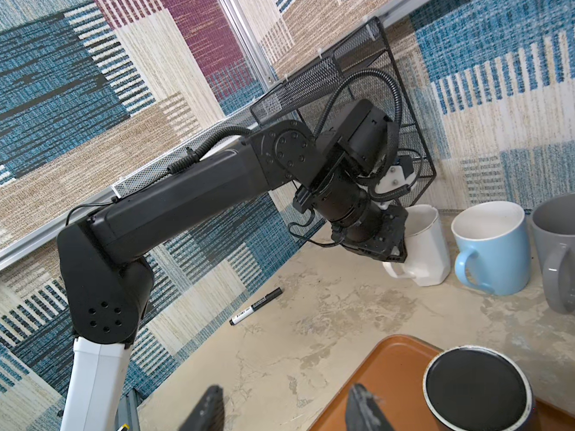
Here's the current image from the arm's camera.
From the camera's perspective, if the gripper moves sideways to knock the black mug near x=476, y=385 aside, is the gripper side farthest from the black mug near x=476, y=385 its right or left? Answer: left
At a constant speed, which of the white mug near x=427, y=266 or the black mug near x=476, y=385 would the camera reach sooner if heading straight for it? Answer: the black mug
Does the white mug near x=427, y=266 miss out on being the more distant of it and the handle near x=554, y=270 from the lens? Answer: no
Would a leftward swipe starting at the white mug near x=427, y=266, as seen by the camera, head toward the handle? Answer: no
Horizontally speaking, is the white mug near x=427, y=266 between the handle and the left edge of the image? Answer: yes
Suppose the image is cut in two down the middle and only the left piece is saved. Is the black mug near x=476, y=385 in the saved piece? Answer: no
